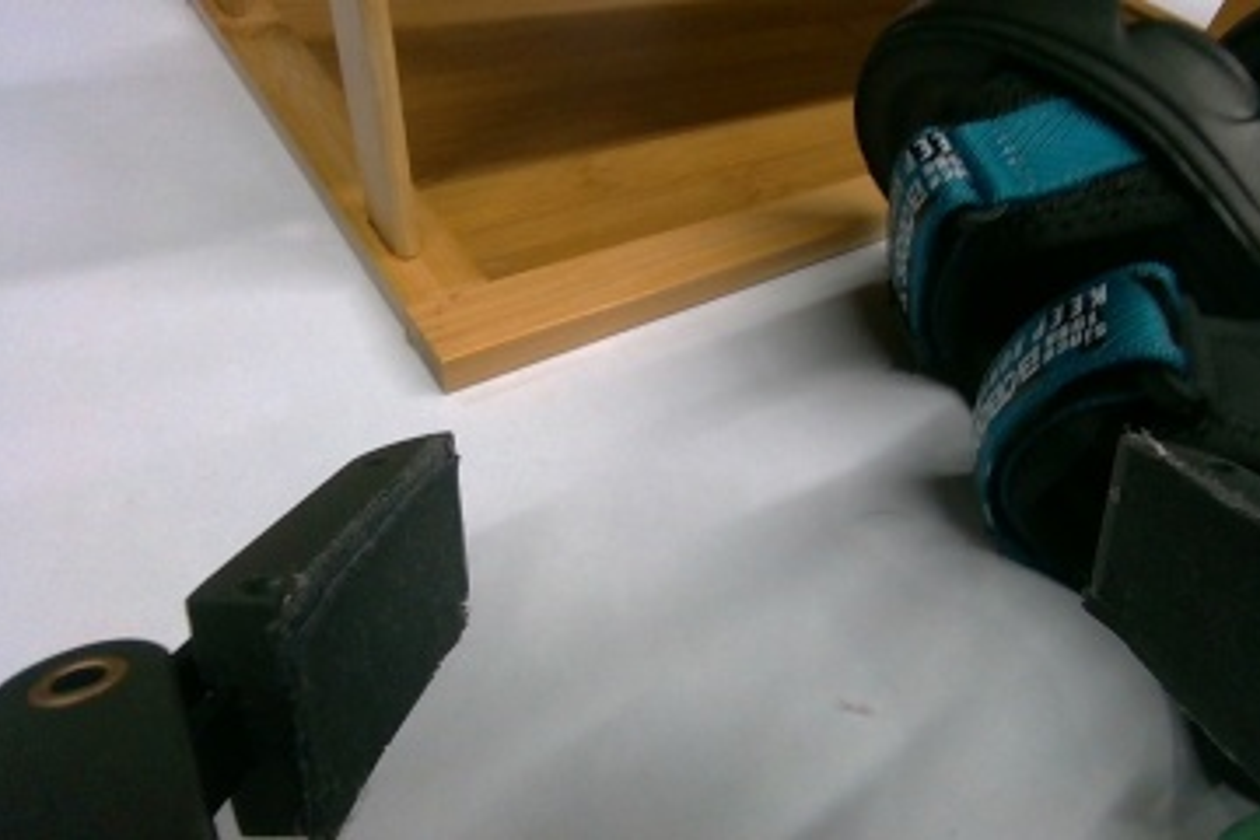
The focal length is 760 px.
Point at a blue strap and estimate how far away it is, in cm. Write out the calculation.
Location: (1104, 334)
Edge pixels: (976, 470), (1173, 281)
Apparent size = sqrt((1173 - 976)^2 + (470 - 281)^2) = 273 px
Physical size: about 4.4 cm
Depth = focal length * physical size / apparent size = 760 * 4.4 / 273 = 12.2 cm
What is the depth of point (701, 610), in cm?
14.2
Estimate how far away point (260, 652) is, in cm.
6.1
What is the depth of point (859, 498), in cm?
16.5
